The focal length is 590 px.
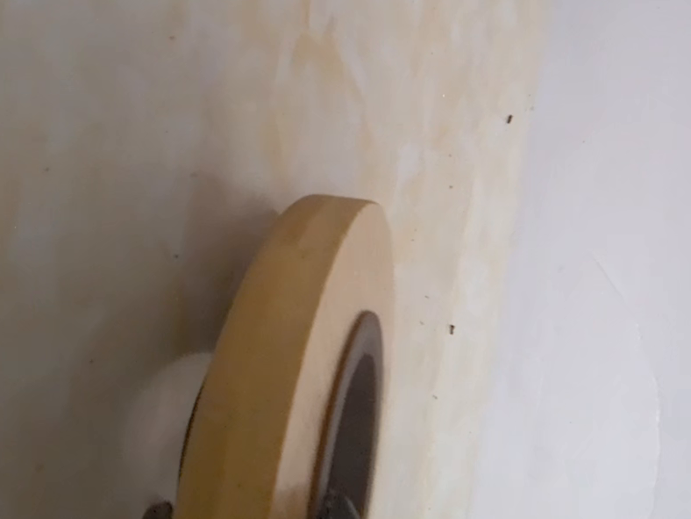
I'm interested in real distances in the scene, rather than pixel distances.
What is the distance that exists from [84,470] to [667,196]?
0.310m

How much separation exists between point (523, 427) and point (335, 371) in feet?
0.939

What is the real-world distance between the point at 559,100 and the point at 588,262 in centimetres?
8.2

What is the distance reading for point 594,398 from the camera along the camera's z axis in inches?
13.60

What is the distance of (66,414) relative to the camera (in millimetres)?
92

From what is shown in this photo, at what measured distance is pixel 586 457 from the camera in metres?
0.349

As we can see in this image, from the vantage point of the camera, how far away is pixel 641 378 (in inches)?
13.23

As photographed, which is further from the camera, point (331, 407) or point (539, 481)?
point (539, 481)

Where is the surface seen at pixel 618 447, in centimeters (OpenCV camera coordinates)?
(13.4, 8.7, 34.3)

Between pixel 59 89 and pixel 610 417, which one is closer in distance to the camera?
pixel 59 89

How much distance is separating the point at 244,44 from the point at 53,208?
0.165ft

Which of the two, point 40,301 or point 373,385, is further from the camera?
point 373,385

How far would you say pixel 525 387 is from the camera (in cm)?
36.0

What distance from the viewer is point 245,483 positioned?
0.079 meters

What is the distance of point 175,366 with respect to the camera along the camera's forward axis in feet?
0.371

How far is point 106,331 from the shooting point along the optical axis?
0.315ft

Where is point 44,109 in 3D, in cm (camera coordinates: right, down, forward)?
(-4.4, -2.0, 7.7)
